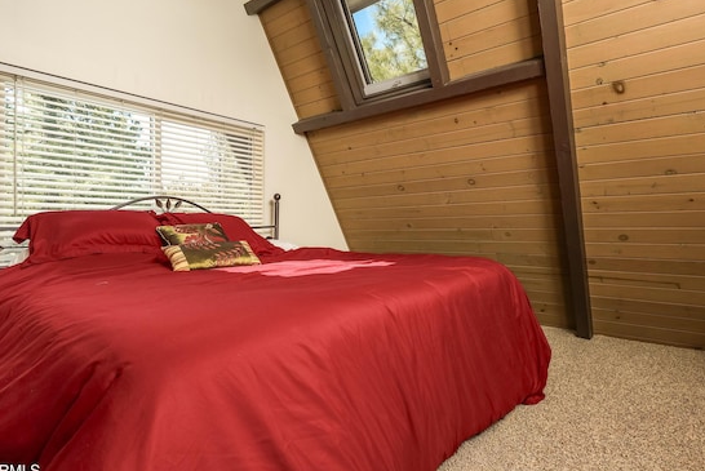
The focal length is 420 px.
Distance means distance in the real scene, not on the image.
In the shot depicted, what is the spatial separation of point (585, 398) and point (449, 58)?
192cm

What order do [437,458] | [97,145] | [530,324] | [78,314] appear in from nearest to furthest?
[78,314]
[437,458]
[530,324]
[97,145]

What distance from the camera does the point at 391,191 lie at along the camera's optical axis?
3.27m

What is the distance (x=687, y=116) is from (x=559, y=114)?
54cm

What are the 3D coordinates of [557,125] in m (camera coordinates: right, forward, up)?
(1.08, 2.15, 0.58)

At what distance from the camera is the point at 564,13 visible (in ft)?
6.46

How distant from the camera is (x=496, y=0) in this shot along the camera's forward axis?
2.12 metres

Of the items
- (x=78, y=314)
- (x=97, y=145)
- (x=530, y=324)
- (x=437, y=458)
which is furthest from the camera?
(x=97, y=145)

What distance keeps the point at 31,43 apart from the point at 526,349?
2861 mm

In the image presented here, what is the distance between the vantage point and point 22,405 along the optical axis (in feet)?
2.98

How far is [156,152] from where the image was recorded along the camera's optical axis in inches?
106

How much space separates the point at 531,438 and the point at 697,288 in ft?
4.96

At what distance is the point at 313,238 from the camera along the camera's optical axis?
3.63m

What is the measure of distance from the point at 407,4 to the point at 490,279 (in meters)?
1.87

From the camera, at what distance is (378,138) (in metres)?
3.06

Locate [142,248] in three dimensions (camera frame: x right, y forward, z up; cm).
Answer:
(-109, 221, -6)

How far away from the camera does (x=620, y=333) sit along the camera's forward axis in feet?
8.79

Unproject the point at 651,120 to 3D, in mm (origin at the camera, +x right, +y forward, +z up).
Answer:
(1458, 1983, 561)

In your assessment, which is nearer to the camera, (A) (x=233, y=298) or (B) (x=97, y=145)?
(A) (x=233, y=298)

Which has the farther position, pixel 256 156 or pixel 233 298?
pixel 256 156

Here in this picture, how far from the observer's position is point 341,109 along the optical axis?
320 centimetres

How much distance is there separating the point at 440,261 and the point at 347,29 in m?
1.83

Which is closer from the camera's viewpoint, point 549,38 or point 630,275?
point 549,38
